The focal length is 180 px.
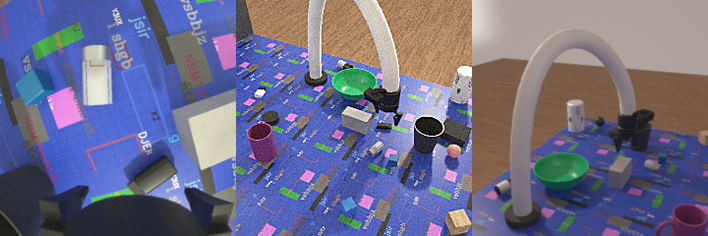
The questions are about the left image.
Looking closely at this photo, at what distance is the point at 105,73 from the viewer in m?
0.148

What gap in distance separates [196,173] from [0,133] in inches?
9.05

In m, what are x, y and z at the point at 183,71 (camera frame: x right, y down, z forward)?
(0.062, -0.044, 0.163)

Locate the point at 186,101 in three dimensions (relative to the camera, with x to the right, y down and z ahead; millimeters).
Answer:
(66, -16, 166)

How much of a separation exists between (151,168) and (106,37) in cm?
13.2

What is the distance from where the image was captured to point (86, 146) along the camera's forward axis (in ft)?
0.596

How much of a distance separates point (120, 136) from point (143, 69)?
69 mm

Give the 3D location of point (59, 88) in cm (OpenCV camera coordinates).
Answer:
(-5.9, -2.9, 17.6)

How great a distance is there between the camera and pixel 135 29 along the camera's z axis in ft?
0.530

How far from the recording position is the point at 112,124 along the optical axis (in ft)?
0.577

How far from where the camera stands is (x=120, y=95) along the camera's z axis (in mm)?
171

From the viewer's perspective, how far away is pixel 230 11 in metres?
0.147

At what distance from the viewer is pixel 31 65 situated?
0.176 m

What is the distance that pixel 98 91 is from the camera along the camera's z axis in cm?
14.7

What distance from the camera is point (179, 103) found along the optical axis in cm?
16.7
